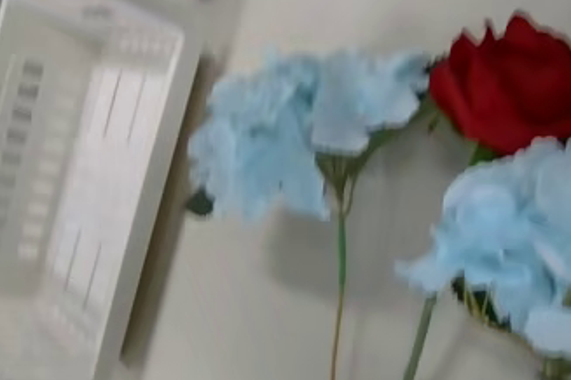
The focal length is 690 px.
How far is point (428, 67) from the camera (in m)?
0.38
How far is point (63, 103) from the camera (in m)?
0.78
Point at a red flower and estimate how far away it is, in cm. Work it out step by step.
Location: (521, 84)
Edge pixels: (493, 149), (552, 36)
Span in pixels = √((552 - 493)² + (149 - 36)²) = 127 px
True span ≈ 5.6 cm
Depth = focal length × true span / span in pixels = 690 × 5.6 / 127 = 30.4 cm
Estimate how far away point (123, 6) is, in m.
0.57
